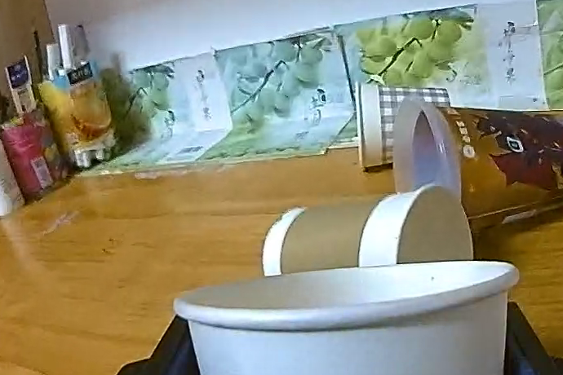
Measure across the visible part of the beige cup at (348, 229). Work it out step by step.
Actual size ≈ 9.5 cm
Edge pixels: (266, 236), (467, 220)
Size in the image = √((467 − 266)² + (236 − 220)²) = 202 px
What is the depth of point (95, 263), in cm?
34.7
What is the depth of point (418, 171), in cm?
30.9
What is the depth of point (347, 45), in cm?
51.9
